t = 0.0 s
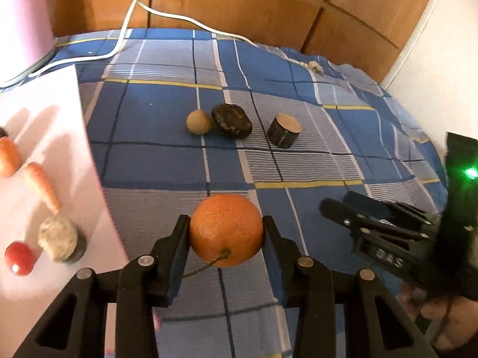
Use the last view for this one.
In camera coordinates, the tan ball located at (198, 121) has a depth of 20.4 cm.
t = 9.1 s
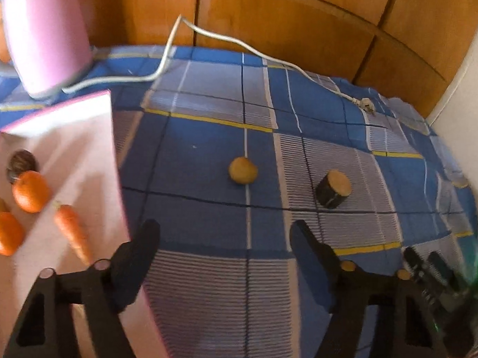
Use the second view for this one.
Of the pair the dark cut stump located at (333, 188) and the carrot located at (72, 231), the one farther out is the dark cut stump.
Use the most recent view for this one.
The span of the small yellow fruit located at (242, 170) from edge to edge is 2.8 cm.
